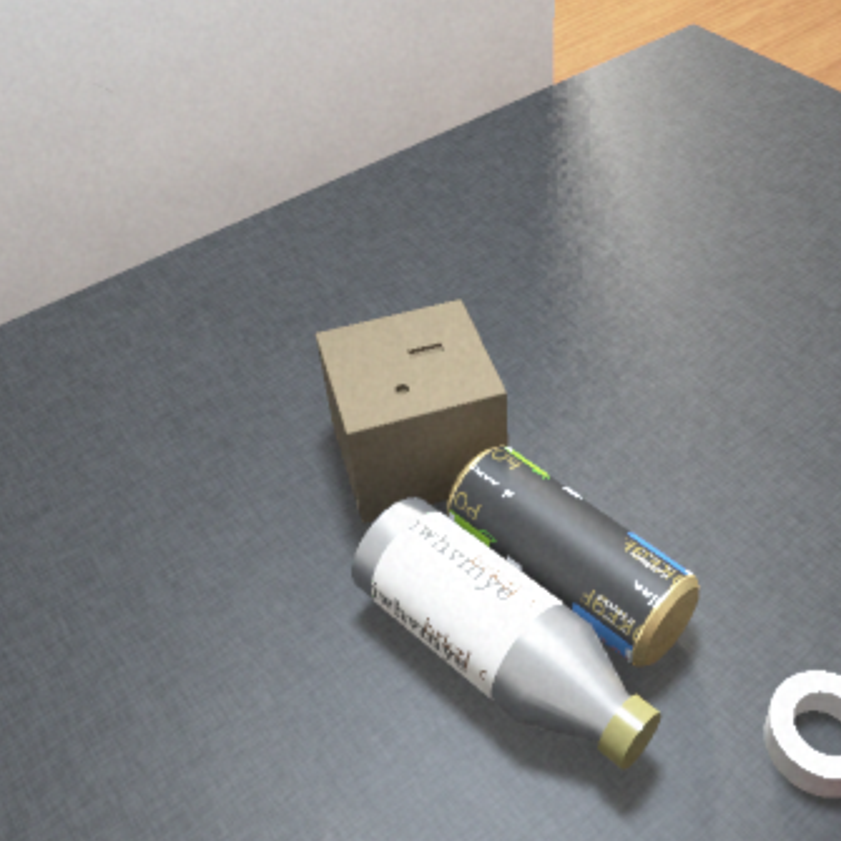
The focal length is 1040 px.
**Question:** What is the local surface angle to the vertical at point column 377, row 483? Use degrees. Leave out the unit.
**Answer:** 0

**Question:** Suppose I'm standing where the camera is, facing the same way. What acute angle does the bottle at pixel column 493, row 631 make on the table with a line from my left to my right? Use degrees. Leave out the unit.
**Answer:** 45

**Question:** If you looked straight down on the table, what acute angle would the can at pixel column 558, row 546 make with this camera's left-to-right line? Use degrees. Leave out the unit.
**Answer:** 46

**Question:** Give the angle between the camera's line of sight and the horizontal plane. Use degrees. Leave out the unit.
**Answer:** 47

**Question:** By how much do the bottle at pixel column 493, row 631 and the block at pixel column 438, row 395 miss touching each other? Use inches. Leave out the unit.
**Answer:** 1

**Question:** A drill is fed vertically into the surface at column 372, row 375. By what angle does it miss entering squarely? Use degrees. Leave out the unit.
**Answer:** 0

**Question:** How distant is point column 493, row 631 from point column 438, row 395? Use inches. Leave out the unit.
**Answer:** 5

